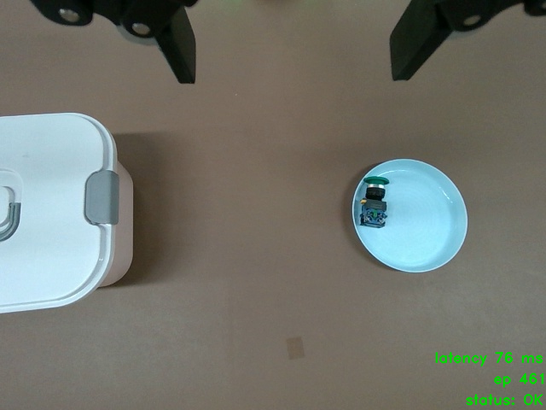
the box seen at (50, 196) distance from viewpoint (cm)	38.4
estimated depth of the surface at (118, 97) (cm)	58.5
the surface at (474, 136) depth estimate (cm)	57.9
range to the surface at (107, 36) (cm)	61.5
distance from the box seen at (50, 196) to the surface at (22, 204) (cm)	3.3
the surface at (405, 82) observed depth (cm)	60.2
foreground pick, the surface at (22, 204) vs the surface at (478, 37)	surface at (22, 204)
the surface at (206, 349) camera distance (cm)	48.8
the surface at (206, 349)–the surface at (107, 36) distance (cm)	58.5
